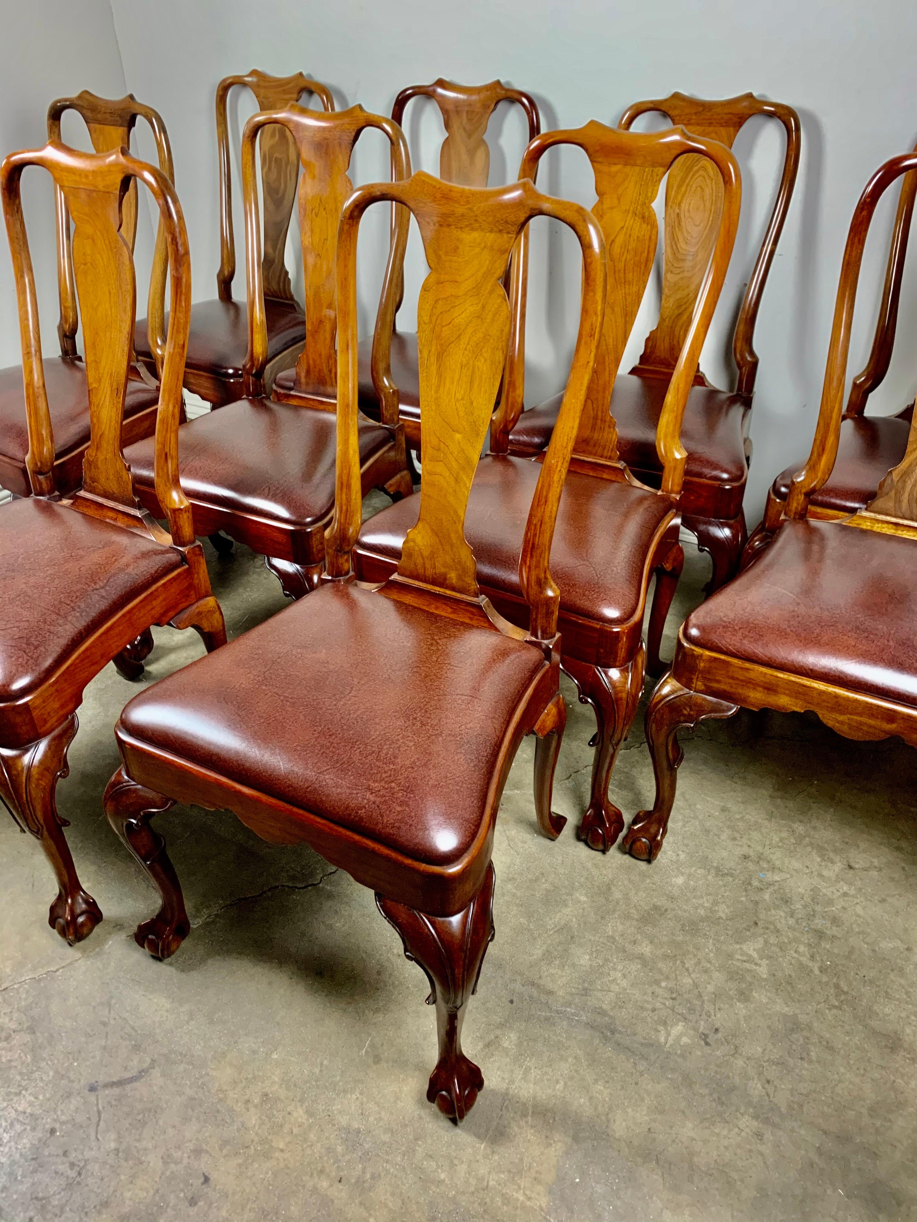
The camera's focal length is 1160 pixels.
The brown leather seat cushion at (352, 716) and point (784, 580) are 0.65 metres apart.
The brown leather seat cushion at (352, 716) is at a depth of 1.35 metres.
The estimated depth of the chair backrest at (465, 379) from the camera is 1.43 metres.
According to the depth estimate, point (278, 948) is 1.64 metres from the camera.
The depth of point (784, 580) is 1.61 metres.
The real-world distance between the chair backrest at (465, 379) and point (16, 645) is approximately 0.67 metres.
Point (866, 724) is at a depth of 1.50 metres.
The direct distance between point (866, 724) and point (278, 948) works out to 0.86 metres.
